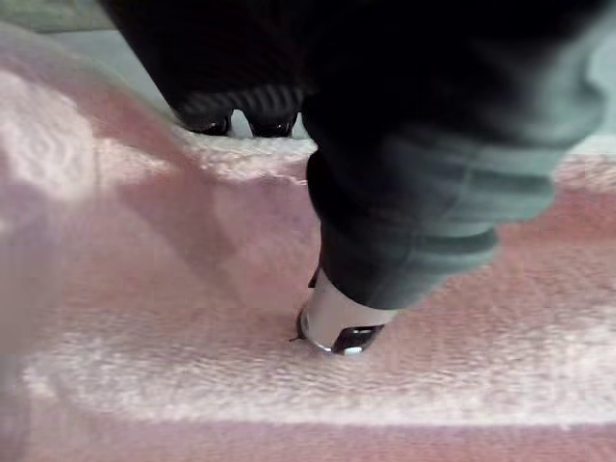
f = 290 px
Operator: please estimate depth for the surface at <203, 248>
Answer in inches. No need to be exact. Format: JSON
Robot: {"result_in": 5}
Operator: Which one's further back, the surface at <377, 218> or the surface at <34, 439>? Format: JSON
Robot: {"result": "surface at <34, 439>"}
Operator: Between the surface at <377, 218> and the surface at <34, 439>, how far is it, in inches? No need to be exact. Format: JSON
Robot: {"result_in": 6}
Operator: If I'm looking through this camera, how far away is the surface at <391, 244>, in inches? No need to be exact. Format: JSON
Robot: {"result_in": 3}
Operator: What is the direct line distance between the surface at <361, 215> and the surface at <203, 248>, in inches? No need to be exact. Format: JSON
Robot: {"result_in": 4}
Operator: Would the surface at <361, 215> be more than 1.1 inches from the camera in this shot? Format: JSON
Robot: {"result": true}
